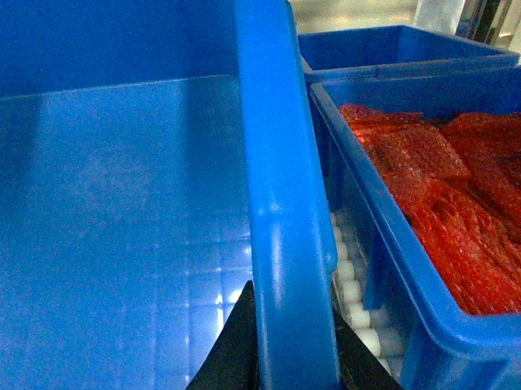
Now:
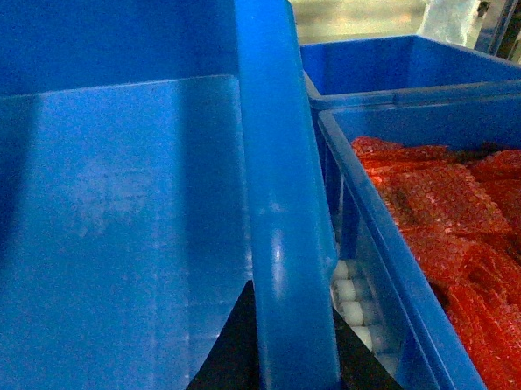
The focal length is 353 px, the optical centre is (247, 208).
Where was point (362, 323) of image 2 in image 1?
[347, 258]
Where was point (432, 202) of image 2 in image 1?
[406, 155]
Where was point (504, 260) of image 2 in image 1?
[461, 194]
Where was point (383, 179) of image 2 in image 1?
[365, 139]
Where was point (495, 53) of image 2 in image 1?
[472, 38]
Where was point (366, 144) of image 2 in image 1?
[352, 111]
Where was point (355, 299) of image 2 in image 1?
[342, 240]
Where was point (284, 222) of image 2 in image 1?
moved
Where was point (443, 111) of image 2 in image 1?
[419, 83]
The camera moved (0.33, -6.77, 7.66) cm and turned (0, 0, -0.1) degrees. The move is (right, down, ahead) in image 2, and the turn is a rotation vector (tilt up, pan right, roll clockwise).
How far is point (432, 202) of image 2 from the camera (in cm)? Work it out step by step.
Match in image 1: (406, 155)
Lens distortion: small
Corrected for the turn = (406, 155) rotated by (0, 0, 0.1) degrees = (406, 155)
Parallax in y = 155 - 202 = -47 px
Pixels from centre = 155 - 208 = -53 px
Depth = (focal length * move down - pixels from centre * move ahead) / parallax = (353 * (-6.77) - (-53) * 7.66) / (-47) = (-2389.81 - (-405.98)) / (-47) = -1983.83 / (-47) = 42.2 cm
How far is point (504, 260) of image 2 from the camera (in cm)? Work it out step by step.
Match in image 1: (461, 194)
Lens distortion: small
Corrected for the turn = (461, 194) rotated by (0, 0, 0.1) degrees = (461, 194)
Parallax in y = 194 - 260 = -66 px
Pixels from centre = 194 - 208 = -14 px
Depth = (focal length * move down - pixels from centre * move ahead) / parallax = (353 * (-6.77) - (-14) * 7.66) / (-66) = (-2389.81 - (-107.24)) / (-66) = -2282.57 / (-66) = 34.6 cm
